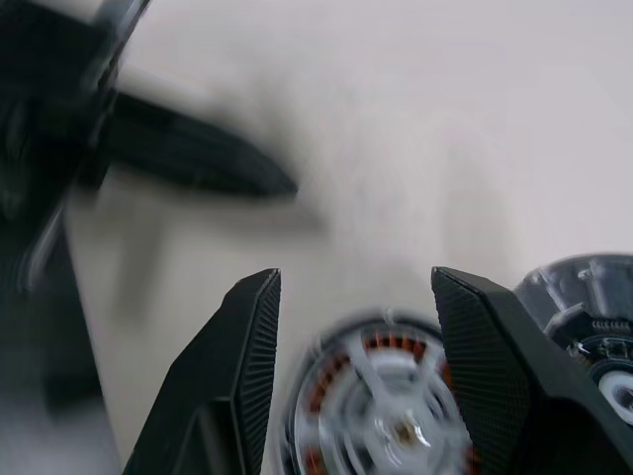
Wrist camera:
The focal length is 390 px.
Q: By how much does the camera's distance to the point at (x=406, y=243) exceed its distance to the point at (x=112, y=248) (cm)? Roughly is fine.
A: 3
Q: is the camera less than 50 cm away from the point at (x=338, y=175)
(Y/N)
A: Y.
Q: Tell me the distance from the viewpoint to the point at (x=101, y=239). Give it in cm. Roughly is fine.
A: 17
